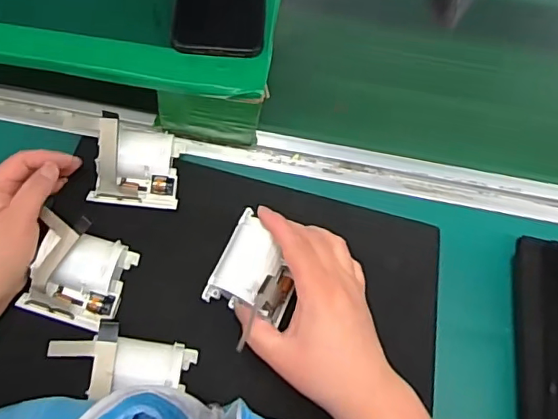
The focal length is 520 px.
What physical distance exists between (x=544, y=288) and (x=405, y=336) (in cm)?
12.6

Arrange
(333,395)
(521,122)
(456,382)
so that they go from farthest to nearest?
1. (521,122)
2. (456,382)
3. (333,395)

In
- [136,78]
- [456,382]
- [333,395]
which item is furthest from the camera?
[456,382]

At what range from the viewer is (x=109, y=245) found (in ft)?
1.384

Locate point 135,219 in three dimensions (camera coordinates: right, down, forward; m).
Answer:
(-0.132, 0.007, 0.462)

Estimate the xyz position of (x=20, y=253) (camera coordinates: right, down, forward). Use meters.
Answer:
(-0.205, 0.033, 0.397)

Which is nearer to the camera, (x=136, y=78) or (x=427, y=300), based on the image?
(x=136, y=78)

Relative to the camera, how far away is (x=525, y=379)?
0.482m

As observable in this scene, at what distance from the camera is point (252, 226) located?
438mm

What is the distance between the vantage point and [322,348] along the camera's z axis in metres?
0.392

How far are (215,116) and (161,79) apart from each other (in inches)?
2.66

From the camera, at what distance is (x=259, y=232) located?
432 millimetres

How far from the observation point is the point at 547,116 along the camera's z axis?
107.8cm

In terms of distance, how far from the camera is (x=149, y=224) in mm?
466

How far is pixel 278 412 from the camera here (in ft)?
1.419

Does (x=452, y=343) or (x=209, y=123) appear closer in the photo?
(x=209, y=123)

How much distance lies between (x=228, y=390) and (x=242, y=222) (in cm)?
13.0

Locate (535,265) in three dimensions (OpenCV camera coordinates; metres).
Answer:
(0.220, 0.042, 0.504)

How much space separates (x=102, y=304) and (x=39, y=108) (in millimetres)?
228

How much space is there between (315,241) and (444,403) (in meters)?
0.219

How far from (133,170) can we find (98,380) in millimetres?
170

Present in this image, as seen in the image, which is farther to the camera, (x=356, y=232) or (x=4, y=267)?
(x=356, y=232)

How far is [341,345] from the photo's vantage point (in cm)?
39.1
